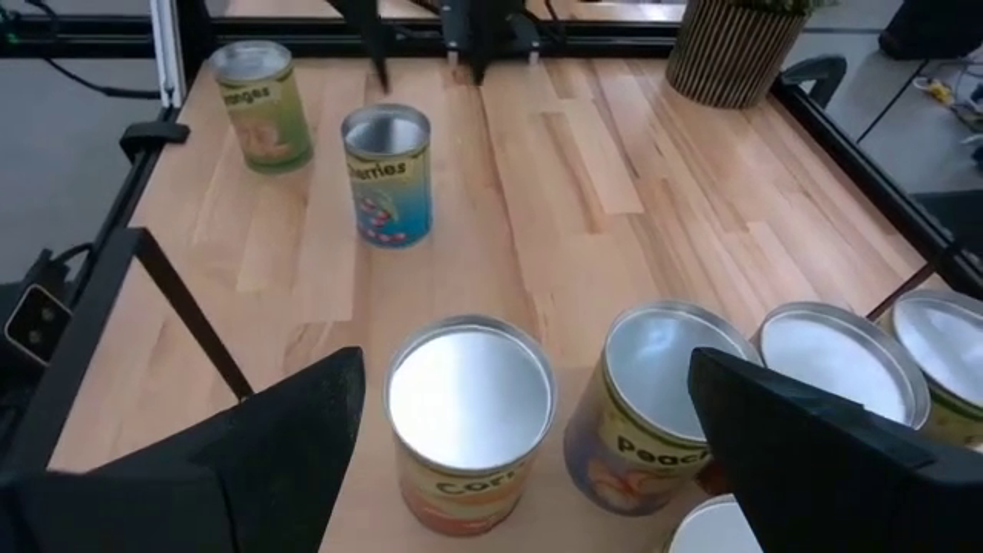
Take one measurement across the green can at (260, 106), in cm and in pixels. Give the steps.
Real size ~ 6.2 cm
Opposite edges: (230, 117), (299, 94)
Size in the image = sqrt((299 - 230)**2 + (117 - 94)**2) = 73 px
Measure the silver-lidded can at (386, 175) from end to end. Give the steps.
Real size ~ 11.3 cm
Opposite edges: (384, 104), (389, 246)
Size in the image = sqrt((389 - 384)**2 + (246 - 104)**2) = 142 px
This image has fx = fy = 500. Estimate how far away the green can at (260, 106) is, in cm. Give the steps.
Distance from the camera = focal length * real size / size in the image = 500 * 6.2 / 73 = 42.5 cm
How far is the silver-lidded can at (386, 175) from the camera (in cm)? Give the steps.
Distance from the camera = focal length * real size / size in the image = 500 * 11.3 / 142 = 39.8 cm
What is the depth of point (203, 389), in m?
0.34
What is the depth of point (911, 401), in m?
0.21
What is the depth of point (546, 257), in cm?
43.5
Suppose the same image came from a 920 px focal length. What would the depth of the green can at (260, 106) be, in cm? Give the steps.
Distance from the camera = focal length * real size / size in the image = 920 * 6.2 / 73 = 78.1 cm
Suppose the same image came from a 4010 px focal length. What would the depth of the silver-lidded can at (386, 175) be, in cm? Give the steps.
Distance from the camera = focal length * real size / size in the image = 4010 * 11.3 / 142 = 319.1 cm
